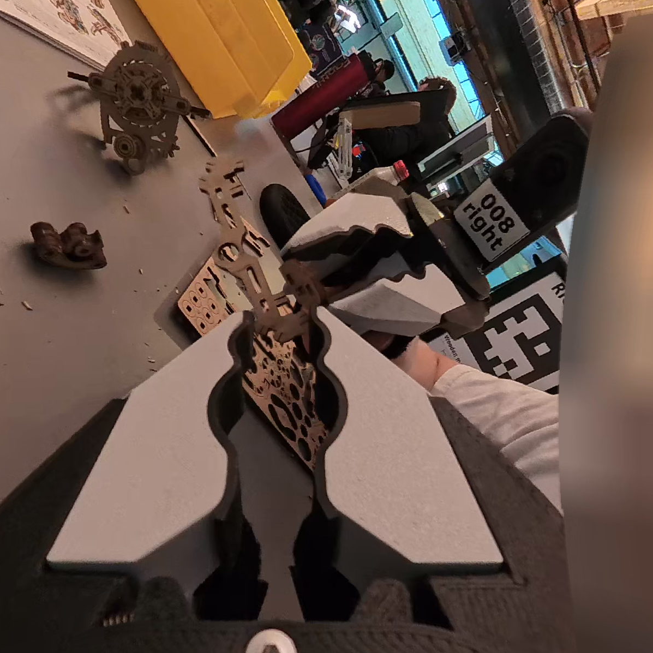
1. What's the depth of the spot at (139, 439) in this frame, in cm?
8.0 centimetres
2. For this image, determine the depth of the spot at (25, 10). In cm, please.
23.7 centimetres
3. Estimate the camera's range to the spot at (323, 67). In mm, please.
1824 millimetres
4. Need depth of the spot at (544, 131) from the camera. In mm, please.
237 millimetres
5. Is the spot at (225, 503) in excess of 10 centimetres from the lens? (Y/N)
N
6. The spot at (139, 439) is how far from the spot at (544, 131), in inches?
9.5 inches
